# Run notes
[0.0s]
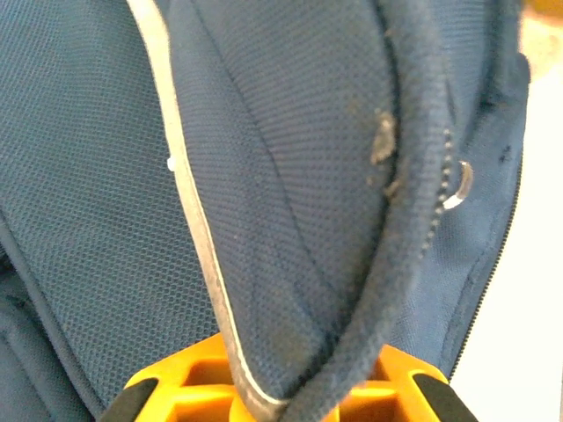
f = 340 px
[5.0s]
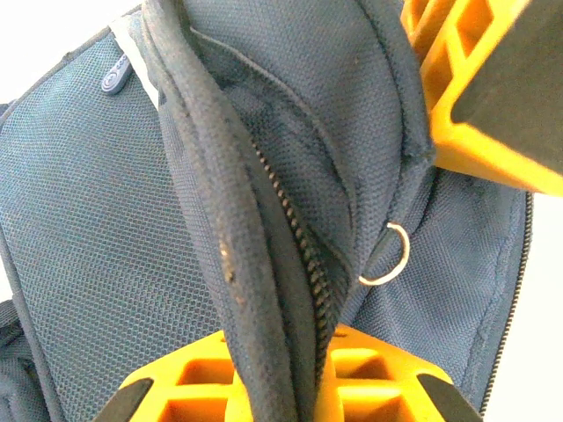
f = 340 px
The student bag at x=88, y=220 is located 0.098 m from the end effector's fingertips.
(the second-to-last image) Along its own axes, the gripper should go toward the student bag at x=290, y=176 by 0.002 m to the right and 0.049 m up.
